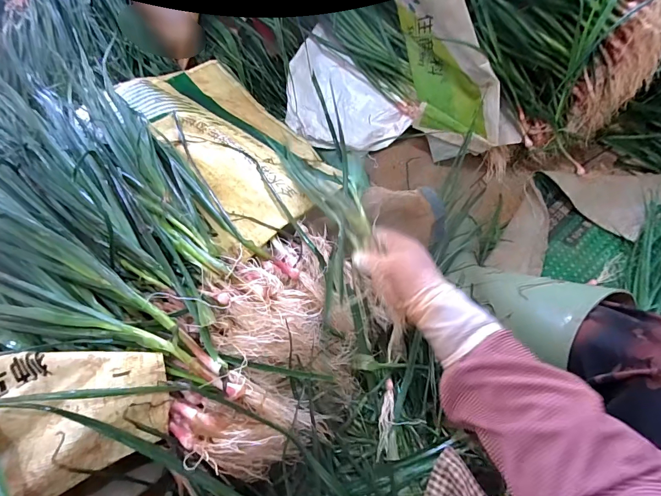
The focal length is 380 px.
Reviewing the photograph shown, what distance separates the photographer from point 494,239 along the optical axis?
2.317 ft

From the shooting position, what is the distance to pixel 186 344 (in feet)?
1.222

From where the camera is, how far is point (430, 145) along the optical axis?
2.594ft

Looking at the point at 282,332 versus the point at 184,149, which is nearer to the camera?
the point at 282,332

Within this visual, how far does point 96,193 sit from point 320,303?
0.954ft

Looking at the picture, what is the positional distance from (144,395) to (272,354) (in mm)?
127

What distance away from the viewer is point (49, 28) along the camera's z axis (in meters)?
0.748

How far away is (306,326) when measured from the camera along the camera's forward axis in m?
0.439

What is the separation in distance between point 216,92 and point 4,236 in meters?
0.475

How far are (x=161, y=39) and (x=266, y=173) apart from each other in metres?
0.468

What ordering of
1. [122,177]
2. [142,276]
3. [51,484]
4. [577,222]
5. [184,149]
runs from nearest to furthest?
[51,484] → [142,276] → [122,177] → [184,149] → [577,222]

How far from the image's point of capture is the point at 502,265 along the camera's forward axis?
680 mm

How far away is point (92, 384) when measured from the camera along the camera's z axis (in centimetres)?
33.9

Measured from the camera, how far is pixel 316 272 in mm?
485

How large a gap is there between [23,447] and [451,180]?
29.27 inches

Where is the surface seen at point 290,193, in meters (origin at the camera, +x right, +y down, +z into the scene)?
(-0.056, -0.077, 0.535)

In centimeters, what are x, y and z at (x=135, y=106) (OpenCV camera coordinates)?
(-30.5, -22.1, 59.3)

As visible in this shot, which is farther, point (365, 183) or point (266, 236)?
point (365, 183)

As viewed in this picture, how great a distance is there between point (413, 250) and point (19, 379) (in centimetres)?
37.7

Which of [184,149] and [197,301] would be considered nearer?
[197,301]

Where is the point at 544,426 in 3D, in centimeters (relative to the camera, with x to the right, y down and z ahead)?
(15.0, 12.6, 26.7)

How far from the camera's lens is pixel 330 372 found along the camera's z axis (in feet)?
1.524

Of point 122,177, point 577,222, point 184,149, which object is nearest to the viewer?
point 122,177
